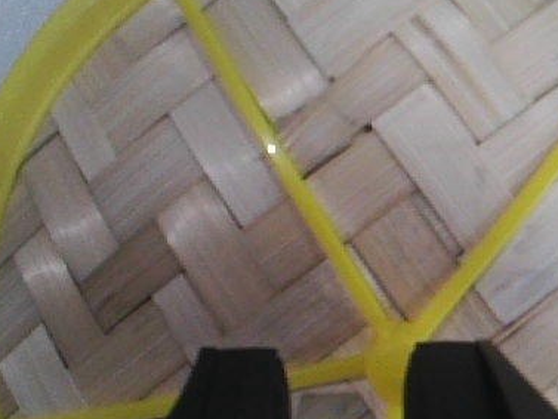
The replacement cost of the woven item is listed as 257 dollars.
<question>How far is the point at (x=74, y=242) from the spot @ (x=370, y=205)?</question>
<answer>68 millimeters</answer>
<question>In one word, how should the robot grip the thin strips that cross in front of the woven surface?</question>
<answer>Gently</answer>
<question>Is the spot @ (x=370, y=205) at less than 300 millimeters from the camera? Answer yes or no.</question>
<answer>yes</answer>
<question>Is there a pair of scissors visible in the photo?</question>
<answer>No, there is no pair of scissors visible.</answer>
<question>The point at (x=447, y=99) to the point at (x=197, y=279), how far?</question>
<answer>67 millimeters</answer>
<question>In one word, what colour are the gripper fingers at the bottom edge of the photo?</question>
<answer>Black</answer>
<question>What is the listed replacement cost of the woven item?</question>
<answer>257 dollars</answer>
